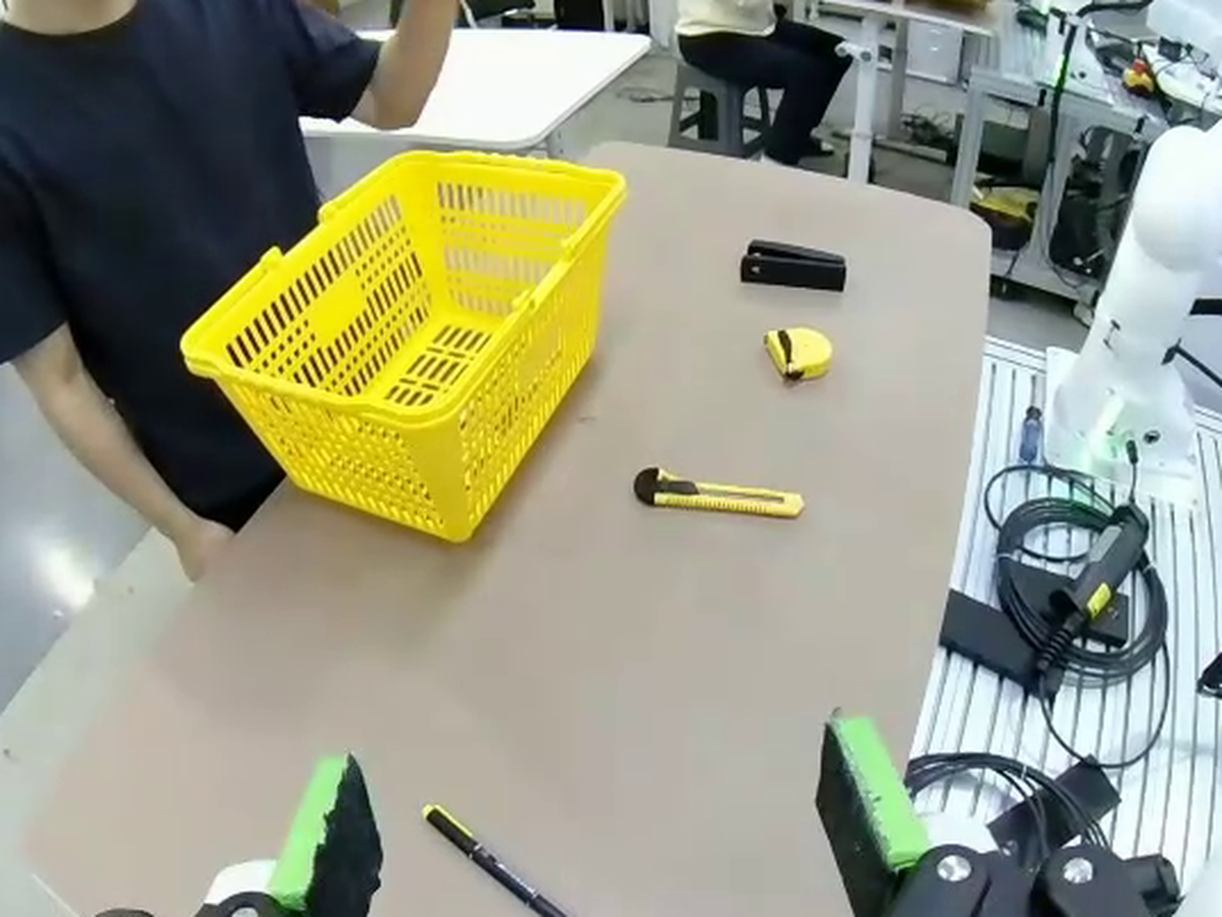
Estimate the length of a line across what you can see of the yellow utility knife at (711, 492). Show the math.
Real span ~ 14.7 cm
Endpoints: (634, 484), (804, 503)
Span in the image = sqrt((804 - 634)**2 + (503 - 484)**2) = 171 px
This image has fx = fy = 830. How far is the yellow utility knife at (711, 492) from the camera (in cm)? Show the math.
Distance = focal length * real span / span in the image = 830 * 14.7 / 171 = 71.4 cm
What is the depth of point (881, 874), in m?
0.098
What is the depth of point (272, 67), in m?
0.754
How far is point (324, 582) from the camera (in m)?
0.681
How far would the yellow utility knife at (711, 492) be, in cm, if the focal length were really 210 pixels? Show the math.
Distance = focal length * real span / span in the image = 210 * 14.7 / 171 = 18.1 cm
